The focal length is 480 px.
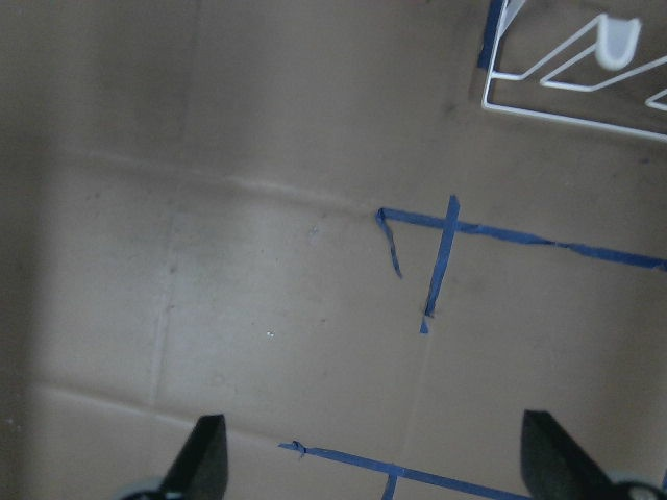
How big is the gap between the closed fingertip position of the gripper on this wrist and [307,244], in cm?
29.4

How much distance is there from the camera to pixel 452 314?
0.437 metres

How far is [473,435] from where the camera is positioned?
449mm

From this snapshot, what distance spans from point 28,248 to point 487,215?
1.447 ft

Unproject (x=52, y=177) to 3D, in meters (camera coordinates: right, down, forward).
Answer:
(-0.273, -0.070, 0.466)

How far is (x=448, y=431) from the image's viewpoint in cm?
45.1

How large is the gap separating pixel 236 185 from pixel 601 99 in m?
0.321

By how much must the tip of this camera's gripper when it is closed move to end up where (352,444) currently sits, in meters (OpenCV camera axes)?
(0.005, 0.129, 0.304)

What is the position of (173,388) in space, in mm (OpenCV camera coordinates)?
(-160, 137, 480)

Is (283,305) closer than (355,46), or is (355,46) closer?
(355,46)

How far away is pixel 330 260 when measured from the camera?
0.444 metres

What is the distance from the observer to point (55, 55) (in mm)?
450

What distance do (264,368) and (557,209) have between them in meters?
0.302

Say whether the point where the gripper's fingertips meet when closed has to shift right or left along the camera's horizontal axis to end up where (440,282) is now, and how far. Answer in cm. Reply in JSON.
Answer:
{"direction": "right", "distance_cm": 8.2}

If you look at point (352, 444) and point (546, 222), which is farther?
point (352, 444)

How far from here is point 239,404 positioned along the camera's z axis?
0.474 m

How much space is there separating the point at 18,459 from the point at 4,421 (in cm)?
4.5

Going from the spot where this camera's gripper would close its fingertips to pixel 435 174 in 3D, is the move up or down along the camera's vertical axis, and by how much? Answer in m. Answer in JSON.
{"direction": "up", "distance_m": 0.124}

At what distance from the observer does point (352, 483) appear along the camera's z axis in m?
0.470

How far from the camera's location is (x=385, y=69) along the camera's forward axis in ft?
1.368

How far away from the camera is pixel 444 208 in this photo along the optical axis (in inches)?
16.76

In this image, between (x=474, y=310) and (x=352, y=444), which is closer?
(x=474, y=310)

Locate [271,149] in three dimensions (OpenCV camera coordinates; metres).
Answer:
(-0.058, -0.091, 0.438)

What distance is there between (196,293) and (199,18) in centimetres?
25.0

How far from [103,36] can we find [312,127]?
211 millimetres
